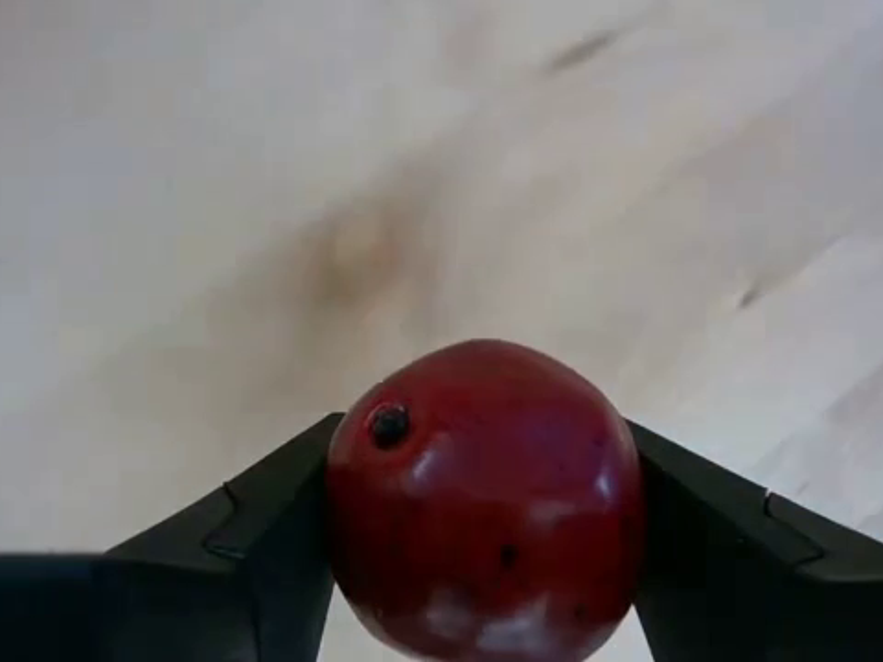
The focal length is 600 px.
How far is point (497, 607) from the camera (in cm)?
7.2
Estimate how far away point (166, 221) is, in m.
0.142
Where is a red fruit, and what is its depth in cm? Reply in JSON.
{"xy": [488, 497], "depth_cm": 7.2}
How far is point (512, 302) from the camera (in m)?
0.164
